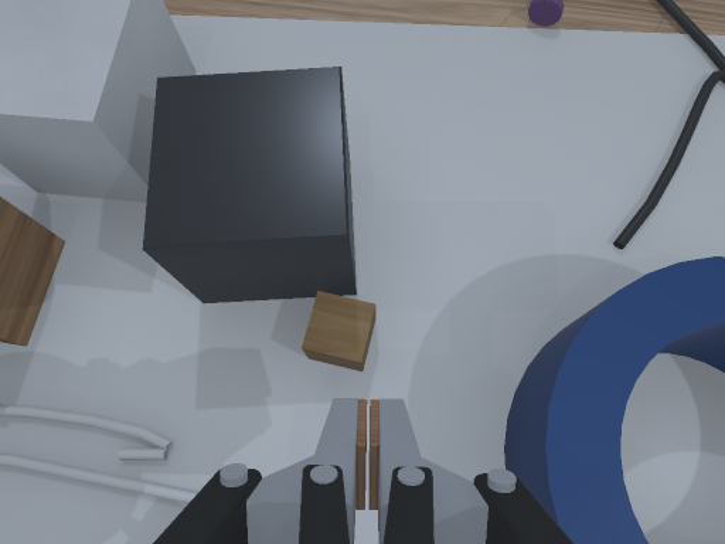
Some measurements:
What distance separates the cube at (340, 330) from the camera, in inches?
Answer: About 7.0 in.
Tell me the distance from the viewpoint to the point at (292, 269). Answer in inches.
Answer: About 6.8 in.
How far from the camera would you say the block at (84, 92) is, in inches?
Answer: About 6.6 in.
